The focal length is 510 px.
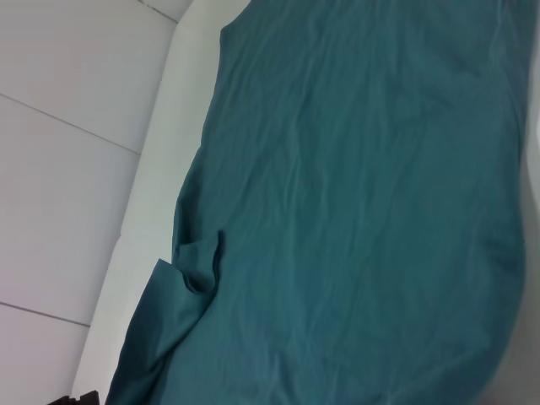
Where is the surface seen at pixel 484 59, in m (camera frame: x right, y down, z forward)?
(0.150, -0.105, 0.370)

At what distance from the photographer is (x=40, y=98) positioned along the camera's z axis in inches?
41.73

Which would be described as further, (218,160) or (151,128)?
(151,128)

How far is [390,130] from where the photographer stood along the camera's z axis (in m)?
0.424

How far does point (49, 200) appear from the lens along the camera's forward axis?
3.331ft

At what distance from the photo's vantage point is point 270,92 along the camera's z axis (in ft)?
2.033

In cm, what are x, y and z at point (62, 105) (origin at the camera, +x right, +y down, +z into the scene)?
(-44.8, -21.2, 108.7)

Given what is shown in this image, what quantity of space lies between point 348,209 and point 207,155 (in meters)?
0.350

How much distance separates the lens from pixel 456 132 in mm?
371

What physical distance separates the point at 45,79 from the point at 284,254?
82.6cm

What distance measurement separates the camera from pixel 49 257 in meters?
0.986

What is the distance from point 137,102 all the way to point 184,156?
1.443ft

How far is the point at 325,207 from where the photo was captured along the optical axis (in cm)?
46.5

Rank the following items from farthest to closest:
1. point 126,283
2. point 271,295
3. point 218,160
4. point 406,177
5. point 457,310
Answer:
point 126,283 > point 218,160 > point 271,295 > point 406,177 > point 457,310

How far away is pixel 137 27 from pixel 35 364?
31.62 inches

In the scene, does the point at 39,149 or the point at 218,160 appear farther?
the point at 39,149

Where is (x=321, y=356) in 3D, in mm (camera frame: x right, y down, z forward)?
(36, 119, 404)

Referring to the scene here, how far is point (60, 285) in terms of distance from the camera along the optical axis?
985 mm

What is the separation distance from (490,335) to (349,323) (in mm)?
116

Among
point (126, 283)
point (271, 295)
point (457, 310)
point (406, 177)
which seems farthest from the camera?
point (126, 283)

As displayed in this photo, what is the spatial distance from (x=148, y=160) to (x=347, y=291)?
0.740 m

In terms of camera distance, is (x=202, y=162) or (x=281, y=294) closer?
(x=281, y=294)

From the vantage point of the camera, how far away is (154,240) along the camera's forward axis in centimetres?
81.3
